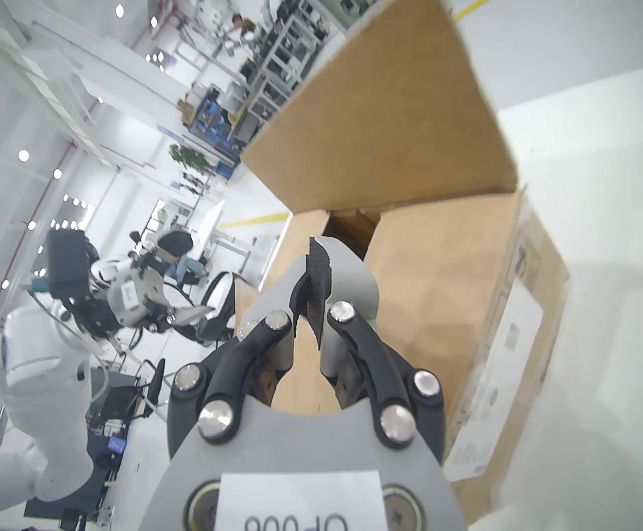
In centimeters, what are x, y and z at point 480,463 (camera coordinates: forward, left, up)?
(15.2, -11.8, -14.3)

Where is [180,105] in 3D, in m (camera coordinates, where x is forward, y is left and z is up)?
(4.706, 2.630, 3.019)

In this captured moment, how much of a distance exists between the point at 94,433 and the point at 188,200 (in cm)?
470.6

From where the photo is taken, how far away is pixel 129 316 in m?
0.28

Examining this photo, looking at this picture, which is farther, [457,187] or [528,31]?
[528,31]

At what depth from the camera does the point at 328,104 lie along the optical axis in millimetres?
172

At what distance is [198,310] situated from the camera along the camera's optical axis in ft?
0.97

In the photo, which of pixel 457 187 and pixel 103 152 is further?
pixel 103 152

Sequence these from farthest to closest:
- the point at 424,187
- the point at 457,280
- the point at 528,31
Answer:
1. the point at 528,31
2. the point at 424,187
3. the point at 457,280

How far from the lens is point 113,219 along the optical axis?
17.729 feet

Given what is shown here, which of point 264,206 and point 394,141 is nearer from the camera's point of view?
point 394,141

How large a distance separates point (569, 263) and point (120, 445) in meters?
5.64

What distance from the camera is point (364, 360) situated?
0.07 m

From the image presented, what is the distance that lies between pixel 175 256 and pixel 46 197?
24.239 feet

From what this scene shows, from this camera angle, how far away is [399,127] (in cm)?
15.3

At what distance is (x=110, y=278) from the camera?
30.5 centimetres

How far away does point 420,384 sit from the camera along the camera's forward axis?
0.220 ft

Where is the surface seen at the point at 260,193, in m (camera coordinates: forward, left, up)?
(3.609, 0.776, 0.931)

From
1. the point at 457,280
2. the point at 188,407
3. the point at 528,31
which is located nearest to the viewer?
the point at 188,407

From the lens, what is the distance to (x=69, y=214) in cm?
517.4

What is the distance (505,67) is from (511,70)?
0.05 m

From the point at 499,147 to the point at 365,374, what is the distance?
0.14 m

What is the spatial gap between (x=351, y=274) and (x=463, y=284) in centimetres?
8.4
